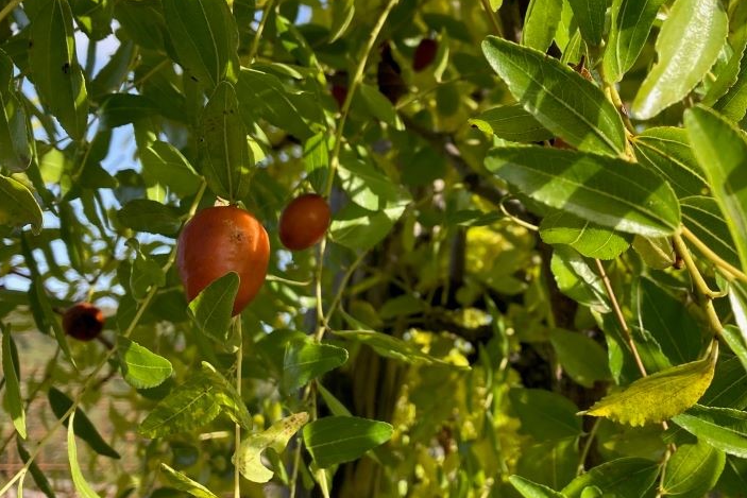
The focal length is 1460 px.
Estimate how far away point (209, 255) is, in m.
0.43
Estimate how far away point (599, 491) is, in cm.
45.5
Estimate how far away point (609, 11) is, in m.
0.36
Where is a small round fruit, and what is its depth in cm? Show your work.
Position in the image: (222, 253)
Edges: (180, 238), (266, 268)
Span in pixels = √((266 - 180)² + (268 - 238)²) = 91 px
Actual span ≈ 2.7 cm
Depth = focal length × actual span / span in pixels = 1460 × 2.7 / 91 = 43.3 cm
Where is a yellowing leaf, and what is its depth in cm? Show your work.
Position in the image: (658, 395)
Edges: (587, 414), (712, 373)
Span in pixels = √((712 - 587)² + (414 - 373)²) = 132 px
Actual span ≈ 3.2 cm
Depth = focal length × actual span / span in pixels = 1460 × 3.2 / 132 = 35.4 cm
